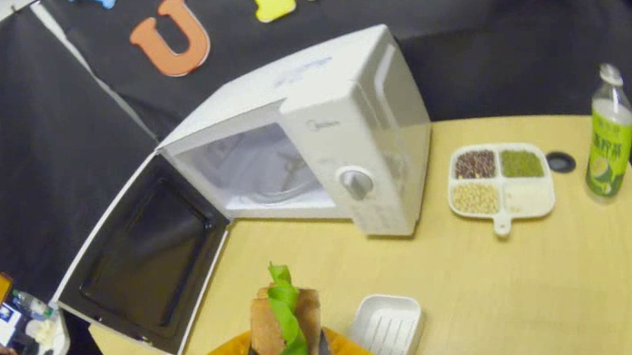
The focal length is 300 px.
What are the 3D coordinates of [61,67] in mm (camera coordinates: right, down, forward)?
(-902, -531, 685)

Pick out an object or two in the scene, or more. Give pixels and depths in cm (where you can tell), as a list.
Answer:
- empty white tray [388, 329]: 25.6 cm
- wooden table [510, 294]: 23.7 cm
- door [147, 257]: 40.2 cm
- green bottle [608, 135]
- sandwich [283, 335]: 10.4 cm

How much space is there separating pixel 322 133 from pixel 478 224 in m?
0.238

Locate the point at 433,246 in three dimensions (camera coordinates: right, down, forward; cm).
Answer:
(15.3, 9.4, 34.1)

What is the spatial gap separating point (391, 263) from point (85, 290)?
1.414 ft

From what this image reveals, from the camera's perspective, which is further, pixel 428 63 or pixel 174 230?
pixel 428 63

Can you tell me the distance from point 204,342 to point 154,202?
0.292m

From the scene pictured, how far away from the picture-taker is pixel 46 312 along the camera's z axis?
0.673m

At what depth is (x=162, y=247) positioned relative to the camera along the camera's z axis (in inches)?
17.20

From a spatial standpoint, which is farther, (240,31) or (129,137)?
(129,137)

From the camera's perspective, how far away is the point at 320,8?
1.778 ft

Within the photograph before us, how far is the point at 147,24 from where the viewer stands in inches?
24.67

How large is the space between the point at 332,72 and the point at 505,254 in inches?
12.11

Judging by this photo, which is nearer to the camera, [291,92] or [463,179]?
[291,92]

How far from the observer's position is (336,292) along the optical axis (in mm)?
352

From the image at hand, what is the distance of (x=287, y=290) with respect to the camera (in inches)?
4.78

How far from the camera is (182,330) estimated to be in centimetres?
38.6

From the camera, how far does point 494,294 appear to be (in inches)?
9.78
